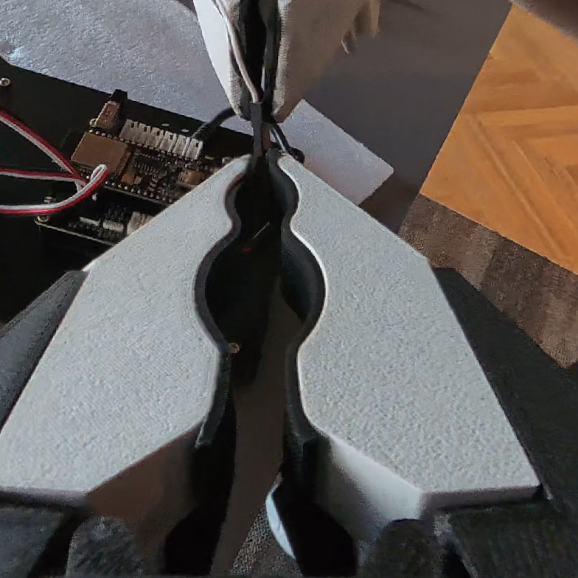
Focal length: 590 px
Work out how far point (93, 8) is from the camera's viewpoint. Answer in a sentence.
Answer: The camera sees point (93, 8) at a depth of 326 mm.
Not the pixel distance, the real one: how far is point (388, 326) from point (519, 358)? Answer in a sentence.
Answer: Measured point to point, point (388, 326) and point (519, 358) are 18 mm apart.
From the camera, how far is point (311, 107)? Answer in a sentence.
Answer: Point (311, 107) sits 326 mm from the camera.
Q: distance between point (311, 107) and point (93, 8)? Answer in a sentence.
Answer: Measured point to point, point (311, 107) and point (93, 8) are 142 mm apart.
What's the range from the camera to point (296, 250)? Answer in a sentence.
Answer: The distance between the lens and point (296, 250) is 102 mm.
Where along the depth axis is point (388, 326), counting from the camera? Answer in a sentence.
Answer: Point (388, 326) sits 87 mm from the camera.
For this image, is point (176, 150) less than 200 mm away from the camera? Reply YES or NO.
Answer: NO
